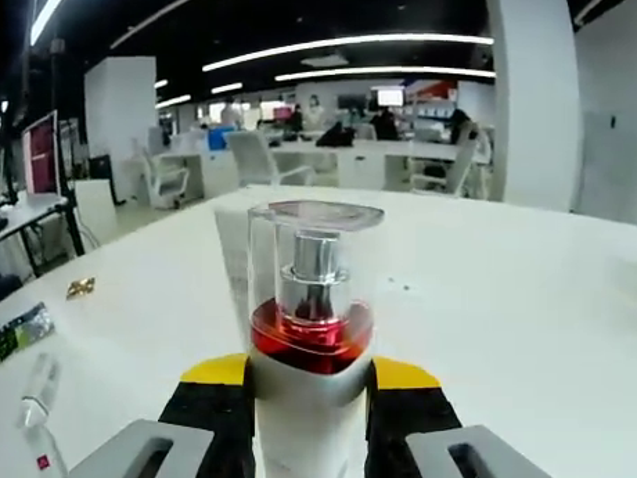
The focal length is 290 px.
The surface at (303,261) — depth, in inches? 3.2 inches.
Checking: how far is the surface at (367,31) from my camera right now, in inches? It's about 142.6 inches away.
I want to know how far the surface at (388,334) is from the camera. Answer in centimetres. Its depth is about 33.6 centimetres.
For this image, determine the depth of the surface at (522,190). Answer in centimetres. Looks like 208.1 centimetres.
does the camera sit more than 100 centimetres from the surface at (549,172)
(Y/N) Y
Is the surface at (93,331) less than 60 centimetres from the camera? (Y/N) Y
